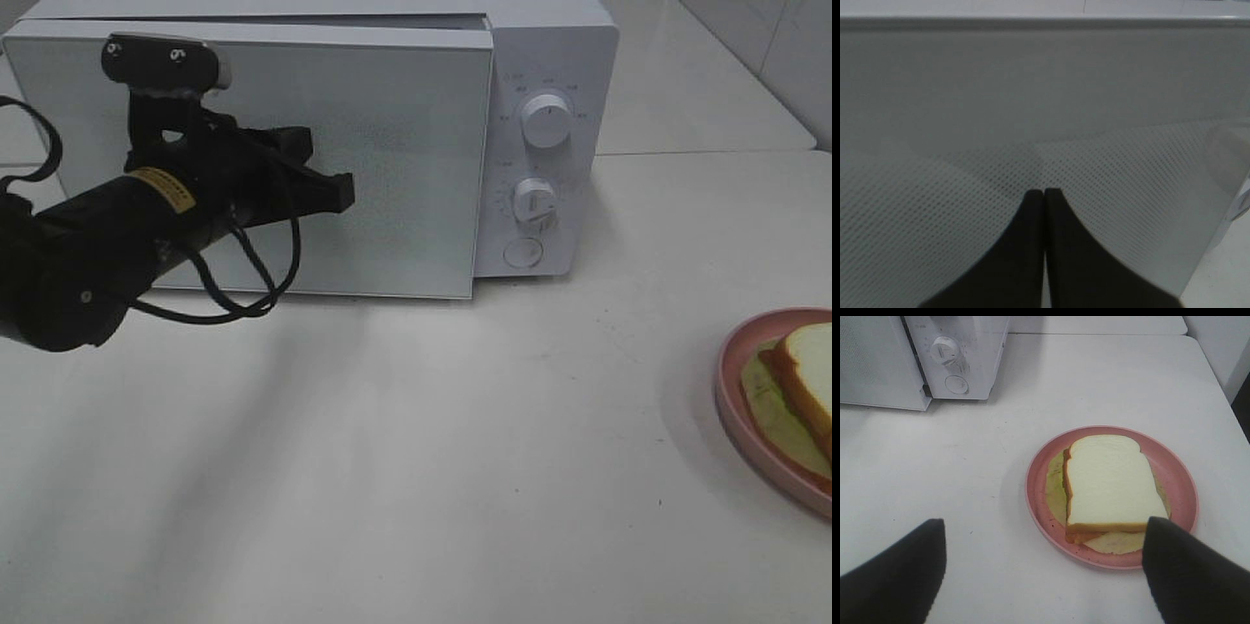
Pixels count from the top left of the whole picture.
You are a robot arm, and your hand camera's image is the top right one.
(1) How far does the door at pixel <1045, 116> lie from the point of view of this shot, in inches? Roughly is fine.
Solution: roughly 5 in
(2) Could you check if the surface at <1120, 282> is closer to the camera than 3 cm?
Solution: no
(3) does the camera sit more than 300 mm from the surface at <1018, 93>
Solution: no
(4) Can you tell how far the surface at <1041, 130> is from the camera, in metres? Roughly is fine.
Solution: roughly 0.14 m
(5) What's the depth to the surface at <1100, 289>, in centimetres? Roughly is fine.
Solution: roughly 6 cm
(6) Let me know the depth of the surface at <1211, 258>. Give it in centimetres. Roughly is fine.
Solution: roughly 33 cm
